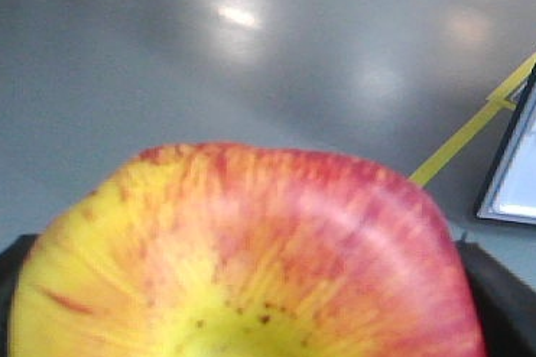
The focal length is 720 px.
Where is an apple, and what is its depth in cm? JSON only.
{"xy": [246, 314], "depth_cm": 9.4}
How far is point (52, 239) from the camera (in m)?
0.096
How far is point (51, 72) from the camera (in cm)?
250.2
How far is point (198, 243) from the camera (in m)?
0.094
